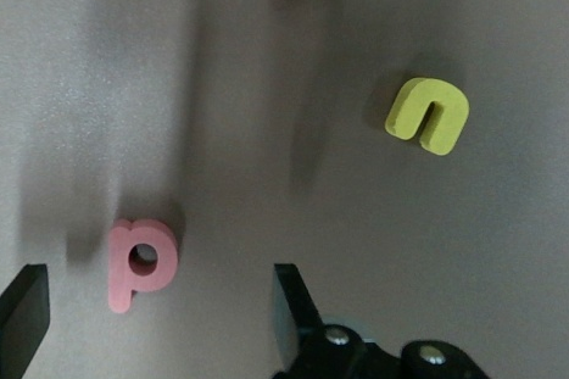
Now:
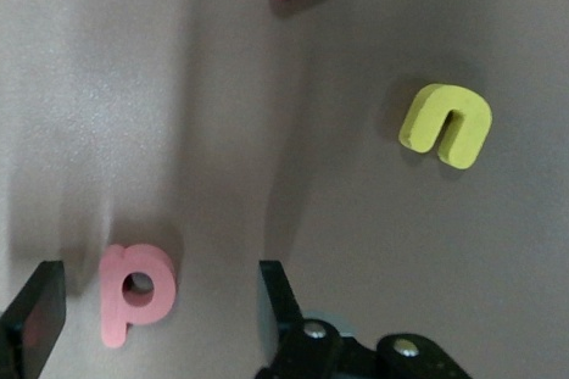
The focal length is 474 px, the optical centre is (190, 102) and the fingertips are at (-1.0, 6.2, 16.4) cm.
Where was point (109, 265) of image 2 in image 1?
[116, 236]
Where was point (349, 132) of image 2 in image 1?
[339, 120]
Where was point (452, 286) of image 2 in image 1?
[430, 264]
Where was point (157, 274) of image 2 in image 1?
[161, 246]
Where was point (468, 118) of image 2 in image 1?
[448, 110]
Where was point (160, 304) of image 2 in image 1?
[163, 273]
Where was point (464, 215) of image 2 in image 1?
[442, 198]
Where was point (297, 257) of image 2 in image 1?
[291, 236]
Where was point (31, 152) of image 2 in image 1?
[46, 132]
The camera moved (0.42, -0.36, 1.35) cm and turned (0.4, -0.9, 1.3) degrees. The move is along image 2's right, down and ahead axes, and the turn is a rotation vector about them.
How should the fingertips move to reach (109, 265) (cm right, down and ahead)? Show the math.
Same point in image 1: (116, 236)
Lens distortion: small
Without the rotation = (116, 236) rotated by (-0.4, 0.9, -1.3) degrees = (127, 241)
Shift in y = 241 - 265 = -24 px
Pixels from centre = 241 - 102 = 139 px
Depth = (focal length · move down - pixels from centre · move ahead) / shift = (474 · (-0.36) - 139 · 1.35) / (-24) = (-170.64 - 187.65) / (-24) = -358.29 / (-24) = 14.9 cm
Right of the camera = (x - centre x) · depth / focal length = (109 - 190) · 14.9 / 474 = -2.5 cm
Down from the camera = (y - centre y) · depth / focal length = (265 - 102) · 14.9 / 474 = 5.1 cm
Offset = (right, down, depth) - fingertips = (-2.5, 5.1, 14.9) - (-1.0, 6.2, 16.4) = (-1.5, -1.1, -1.5) cm
If I closed now, would that point be between the fingertips? maybe
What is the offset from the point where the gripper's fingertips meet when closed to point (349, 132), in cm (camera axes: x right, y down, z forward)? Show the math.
Same point in image 1: (339, 120)
Lens distortion: small
Without the rotation = (339, 120) rotated by (-0.4, 0.9, -1.3) degrees = (348, 120)
Shift in y = 120 - 132 = -12 px
Pixels from centre = 120 - 102 = 18 px
Depth = (focal length · move down - pixels from centre · move ahead) / shift = (474 · (-0.36) - 18 · 1.35) / (-12) = (-170.64 - 24.3) / (-12) = -194.94 / (-12) = 16.2 cm
Right of the camera = (x - centre x) · depth / focal length = (349 - 190) · 16.2 / 474 = 5.4 cm
Down from the camera = (y - centre y) · depth / focal length = (132 - 102) · 16.2 / 474 = 1.0 cm
Offset = (right, down, depth) - fingertips = (5.4, 1.0, 16.2) - (-1.0, 6.2, 16.4) = (6.4, -5.2, -0.2) cm
If I closed now, would that point be between the fingertips? no
